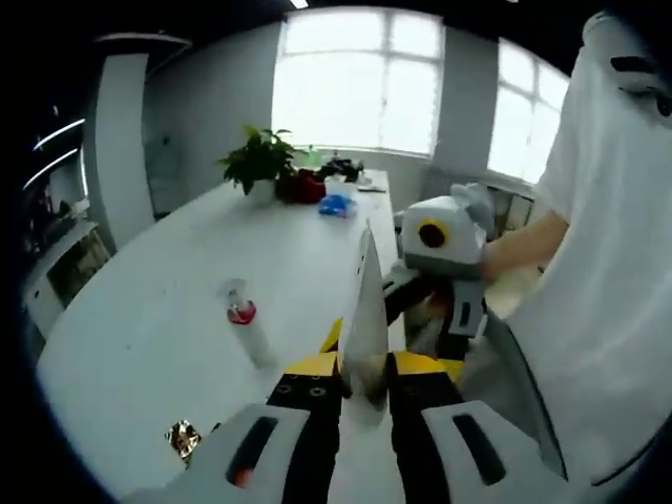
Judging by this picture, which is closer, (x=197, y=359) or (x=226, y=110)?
(x=197, y=359)

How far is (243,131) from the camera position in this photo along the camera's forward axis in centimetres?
191.0

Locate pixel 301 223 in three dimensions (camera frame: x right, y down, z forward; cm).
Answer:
(-20.5, -13.2, 80.0)

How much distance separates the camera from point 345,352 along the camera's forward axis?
8.6cm

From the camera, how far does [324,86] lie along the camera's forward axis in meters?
1.710

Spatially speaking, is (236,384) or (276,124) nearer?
(236,384)

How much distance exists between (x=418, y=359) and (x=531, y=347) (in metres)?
0.216

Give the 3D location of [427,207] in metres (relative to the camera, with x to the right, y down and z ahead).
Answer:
(0.058, -0.043, 0.175)

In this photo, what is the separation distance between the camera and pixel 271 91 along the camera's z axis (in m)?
1.689

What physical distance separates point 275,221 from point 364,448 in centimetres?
78.5

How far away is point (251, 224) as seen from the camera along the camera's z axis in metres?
0.781

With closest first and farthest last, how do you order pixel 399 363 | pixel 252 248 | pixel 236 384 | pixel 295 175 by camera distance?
pixel 399 363
pixel 236 384
pixel 252 248
pixel 295 175

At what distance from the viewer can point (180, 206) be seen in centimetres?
236.8

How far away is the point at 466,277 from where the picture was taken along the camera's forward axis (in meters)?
0.182

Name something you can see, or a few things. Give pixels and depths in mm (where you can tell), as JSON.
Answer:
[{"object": "white table", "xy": [148, 348]}, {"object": "potted plant", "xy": [263, 160], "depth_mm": 817}, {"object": "white shirt", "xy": [599, 274]}, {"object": "white cream tube", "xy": [366, 305]}, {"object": "red collar", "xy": [244, 321], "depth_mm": 255}]

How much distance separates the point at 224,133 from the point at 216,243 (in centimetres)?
212.0

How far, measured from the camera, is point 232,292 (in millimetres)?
244

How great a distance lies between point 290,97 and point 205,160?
1.283 metres
